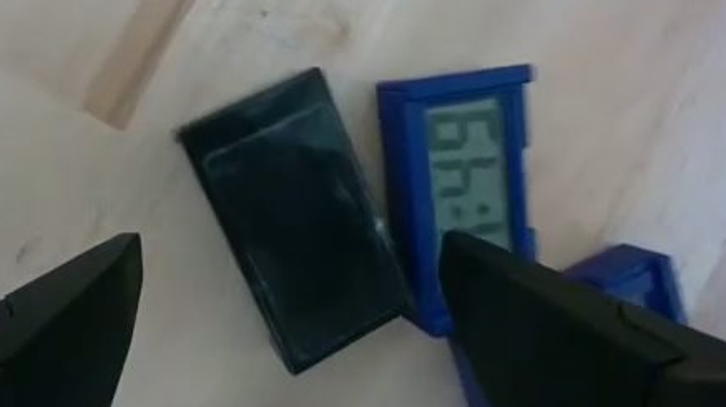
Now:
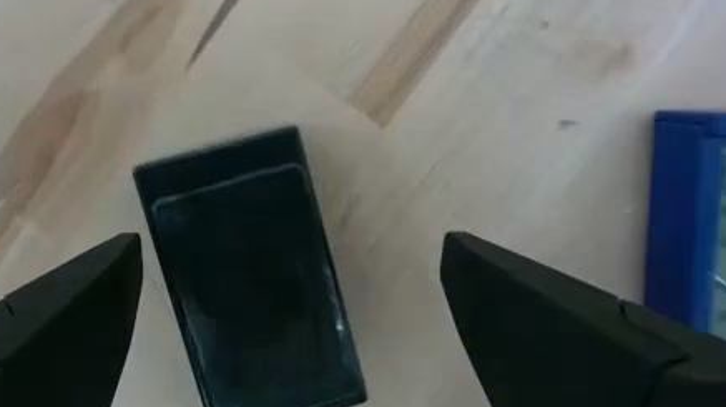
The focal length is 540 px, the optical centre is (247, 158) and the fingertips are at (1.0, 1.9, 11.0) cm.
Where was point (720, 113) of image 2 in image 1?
[429, 78]
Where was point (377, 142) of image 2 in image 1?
[119, 145]
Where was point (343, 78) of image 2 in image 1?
[73, 86]
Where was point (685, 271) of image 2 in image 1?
[412, 226]
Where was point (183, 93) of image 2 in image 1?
out of view
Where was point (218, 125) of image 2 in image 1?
out of view
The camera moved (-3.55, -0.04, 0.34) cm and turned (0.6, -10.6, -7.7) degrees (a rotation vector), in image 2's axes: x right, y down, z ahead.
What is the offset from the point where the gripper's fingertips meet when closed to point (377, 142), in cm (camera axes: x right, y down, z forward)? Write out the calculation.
In image 1: (119, 145)
Lens distortion: small
With the camera's turn undone = (119, 145) rotated by (-0.6, 10.6, 7.7) degrees = (223, 141)
Parallax in x = 223 - 377 = -154 px
Pixels from centre = 223 - 247 = -24 px
Depth = (focal length × move right - pixels from centre × move ahead) / parallax = (540 × (-3.55) - (-24) × 0.34) / (-154) = (-1917 - (-8.16)) / (-154) = -1908.84 / (-154) = 12.4 cm
Right of the camera = (x - centre x) × depth / focal length = (377 - 247) × 12.4 / 540 = 3.0 cm
Down from the camera = (y - centre y) × depth / focal length = (142 - 158) × 12.4 / 540 = -0.4 cm
Offset = (right, down, depth) - fingertips = (3.0, -0.4, 12.4) - (1.0, 1.9, 11.0) = (2.0, -2.3, 1.4) cm
Between the fingers? no
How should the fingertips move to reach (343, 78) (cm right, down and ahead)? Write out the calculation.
In image 1: (73, 86)
Lens distortion: small
With the camera's turn undone = (73, 86) rotated by (-0.6, 10.6, 7.7) degrees = (188, 79)
Parallax in x = 188 - 343 = -155 px
Pixels from centre = 188 - 247 = -59 px
Depth = (focal length × move right - pixels from centre × move ahead) / parallax = (540 × (-3.55) - (-59) × 0.34) / (-155) = (-1917 - (-20.06)) / (-155) = -1896.94 / (-155) = 12.2 cm
Right of the camera = (x - centre x) × depth / focal length = (343 - 247) × 12.2 / 540 = 2.2 cm
Down from the camera = (y - centre y) × depth / focal length = (78 - 158) × 12.2 / 540 = -1.8 cm
Offset = (right, down, depth) - fingertips = (2.2, -1.8, 12.2) - (1.0, 1.9, 11.0) = (1.2, -3.7, 1.2) cm
Between the fingers? no
